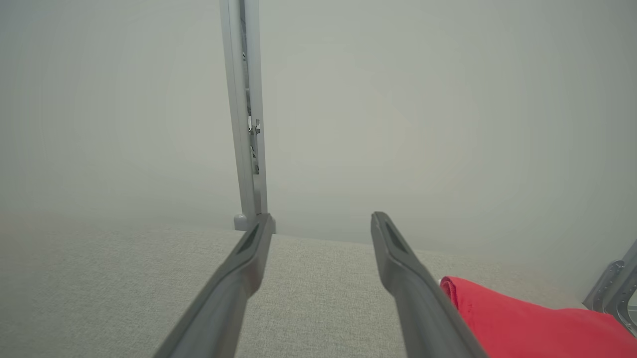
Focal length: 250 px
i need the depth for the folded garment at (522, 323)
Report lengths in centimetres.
The folded garment at (522, 323) sits about 22.0 centimetres away.
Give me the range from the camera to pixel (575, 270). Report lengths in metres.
Close to 0.625 metres.
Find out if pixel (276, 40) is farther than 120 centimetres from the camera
no
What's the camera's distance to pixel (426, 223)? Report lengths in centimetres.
About 63.2 centimetres.
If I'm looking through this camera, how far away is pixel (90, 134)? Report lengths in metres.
Estimated at 0.636 metres.
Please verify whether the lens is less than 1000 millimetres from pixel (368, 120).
yes
